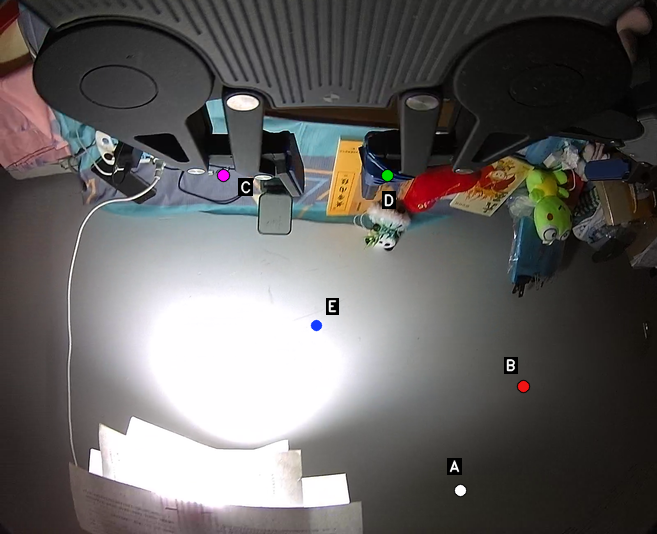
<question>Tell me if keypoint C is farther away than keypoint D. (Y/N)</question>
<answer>Y</answer>
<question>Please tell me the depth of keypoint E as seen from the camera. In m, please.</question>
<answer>0.634</answer>
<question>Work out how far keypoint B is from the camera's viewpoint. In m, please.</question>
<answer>0.650</answer>
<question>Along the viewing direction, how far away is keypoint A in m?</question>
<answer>0.523</answer>
